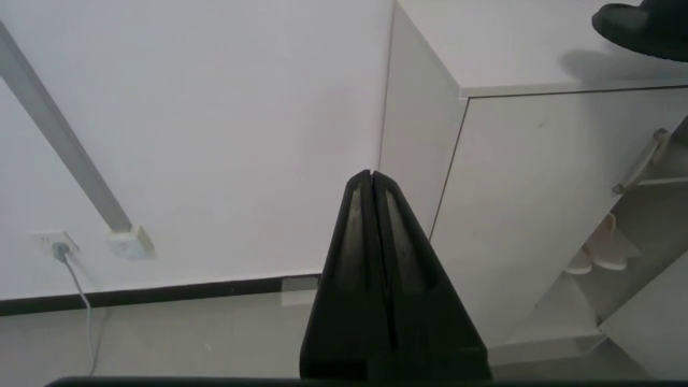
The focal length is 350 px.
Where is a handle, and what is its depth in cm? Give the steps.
Location: (660, 140)
Opposite edges: (621, 194), (668, 131)
Size in the image = √((668 - 621)² + (194 - 131)²) = 79 px
Real size ≈ 7.7 cm
Depth = focal length · real size / size in the image = 350 · 7.7 / 79 = 34.1 cm
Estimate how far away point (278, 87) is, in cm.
51.4
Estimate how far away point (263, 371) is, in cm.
74.5
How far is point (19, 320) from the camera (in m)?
0.840
